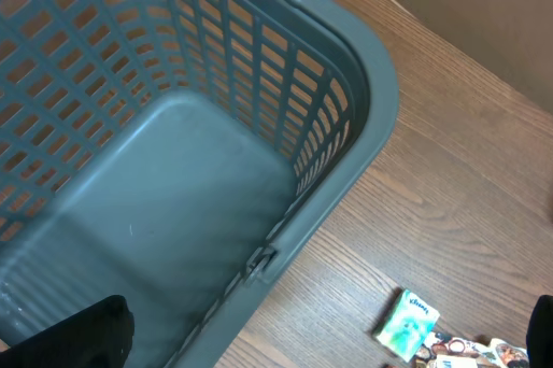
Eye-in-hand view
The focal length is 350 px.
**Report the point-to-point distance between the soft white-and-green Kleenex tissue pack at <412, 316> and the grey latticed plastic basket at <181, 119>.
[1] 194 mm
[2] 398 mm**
2

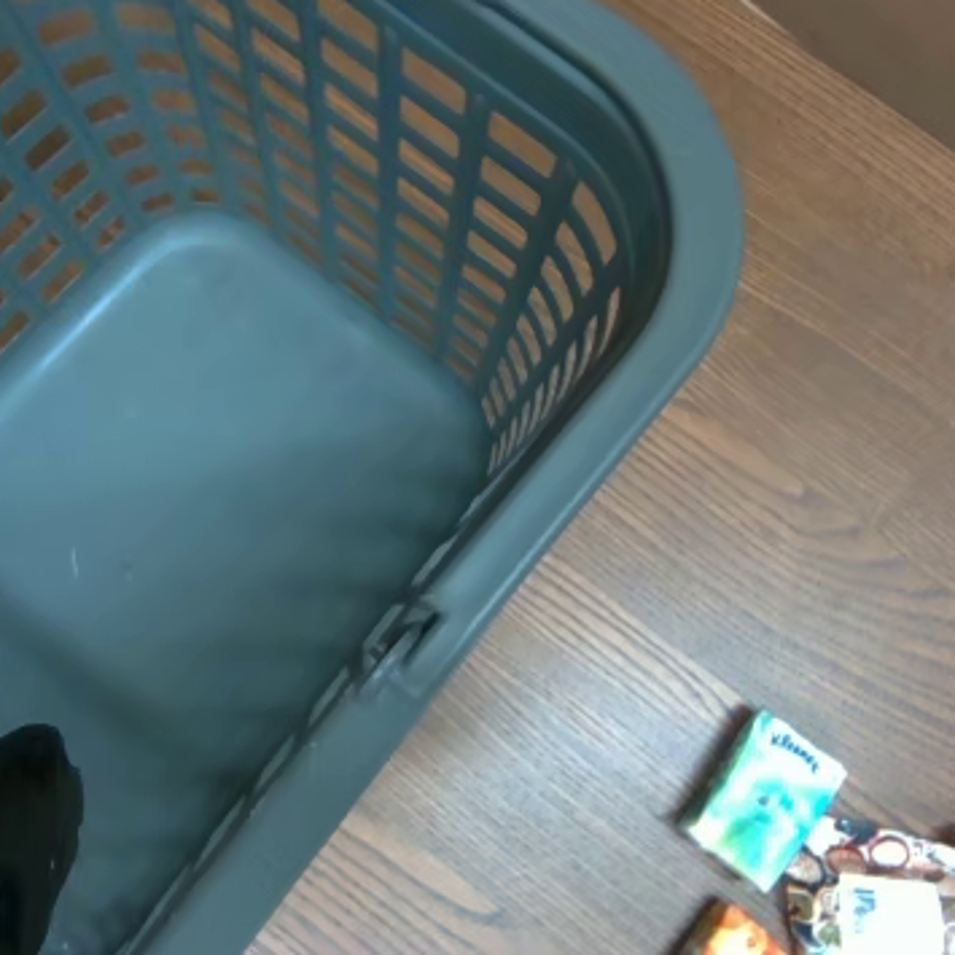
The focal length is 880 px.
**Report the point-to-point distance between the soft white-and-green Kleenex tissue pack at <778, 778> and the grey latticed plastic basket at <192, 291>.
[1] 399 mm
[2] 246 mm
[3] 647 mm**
1

